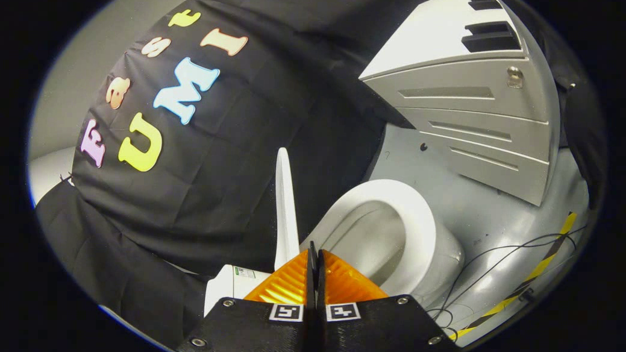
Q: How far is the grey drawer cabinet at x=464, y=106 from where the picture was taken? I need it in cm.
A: 23.5 centimeters
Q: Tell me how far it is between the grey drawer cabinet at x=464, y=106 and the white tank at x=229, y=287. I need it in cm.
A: 68.0 centimeters
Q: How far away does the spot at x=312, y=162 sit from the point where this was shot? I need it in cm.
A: 112.3 centimeters
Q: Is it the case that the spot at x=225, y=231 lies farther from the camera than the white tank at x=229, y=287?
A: Yes
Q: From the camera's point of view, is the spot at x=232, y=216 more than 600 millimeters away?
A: Yes
